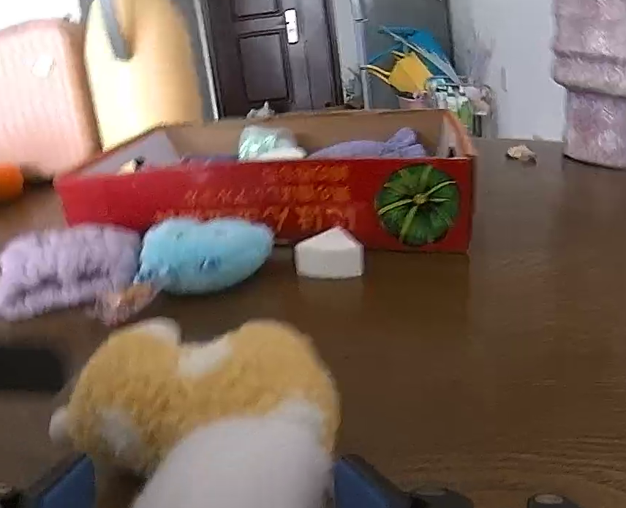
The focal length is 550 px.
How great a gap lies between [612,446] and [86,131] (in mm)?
715

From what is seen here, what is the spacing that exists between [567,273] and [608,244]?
0.079 meters

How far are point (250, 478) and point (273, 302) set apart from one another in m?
0.206

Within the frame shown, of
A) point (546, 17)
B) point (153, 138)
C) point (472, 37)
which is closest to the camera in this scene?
point (153, 138)

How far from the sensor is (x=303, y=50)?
468.2cm

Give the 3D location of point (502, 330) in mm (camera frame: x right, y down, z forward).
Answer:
(107, 40, 291)

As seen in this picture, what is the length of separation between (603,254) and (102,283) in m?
0.370

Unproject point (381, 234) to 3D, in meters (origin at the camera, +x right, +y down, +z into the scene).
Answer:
(0.049, -0.014, 0.391)

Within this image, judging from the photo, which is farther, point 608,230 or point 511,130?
point 511,130

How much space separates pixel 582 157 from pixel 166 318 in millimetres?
569

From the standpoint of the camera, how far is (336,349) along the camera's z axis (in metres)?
0.284

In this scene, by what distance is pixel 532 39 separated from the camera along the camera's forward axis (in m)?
1.526

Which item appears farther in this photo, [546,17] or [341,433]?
[546,17]

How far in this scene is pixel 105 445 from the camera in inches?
6.79

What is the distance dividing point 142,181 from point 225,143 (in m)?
0.229

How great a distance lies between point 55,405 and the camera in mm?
247

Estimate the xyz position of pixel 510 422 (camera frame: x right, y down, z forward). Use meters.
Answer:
(0.090, 0.070, 0.223)

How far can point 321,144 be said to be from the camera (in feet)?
1.951

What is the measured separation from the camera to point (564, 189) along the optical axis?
0.533 m

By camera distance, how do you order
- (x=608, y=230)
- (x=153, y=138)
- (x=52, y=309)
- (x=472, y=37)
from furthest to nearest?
1. (x=472, y=37)
2. (x=153, y=138)
3. (x=608, y=230)
4. (x=52, y=309)

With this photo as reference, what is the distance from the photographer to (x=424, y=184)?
0.368 meters

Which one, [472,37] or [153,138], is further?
[472,37]

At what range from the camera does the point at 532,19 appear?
4.843ft
